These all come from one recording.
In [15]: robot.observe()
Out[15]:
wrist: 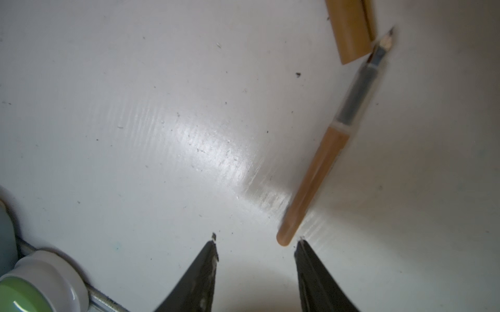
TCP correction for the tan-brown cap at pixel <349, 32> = right 4.3 cm, up 9.7 cm
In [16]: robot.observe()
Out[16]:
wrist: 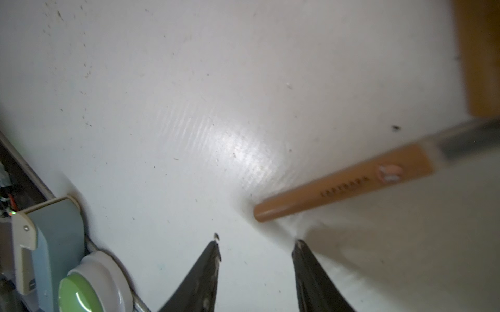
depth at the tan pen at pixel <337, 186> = 8.2 cm
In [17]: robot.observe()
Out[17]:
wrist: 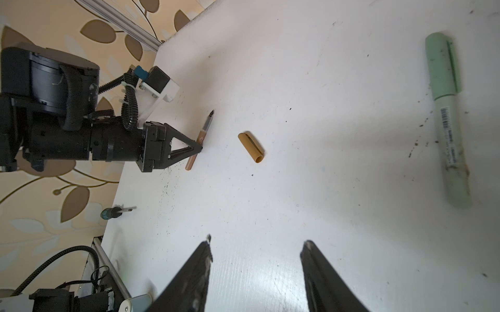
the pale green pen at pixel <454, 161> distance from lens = 12.9 cm
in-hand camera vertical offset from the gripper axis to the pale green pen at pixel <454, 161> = up 2.3 cm
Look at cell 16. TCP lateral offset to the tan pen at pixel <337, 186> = right 3.9 cm
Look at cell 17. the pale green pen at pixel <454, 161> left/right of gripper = right
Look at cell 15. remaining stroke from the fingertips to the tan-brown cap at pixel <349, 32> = 2.9 cm
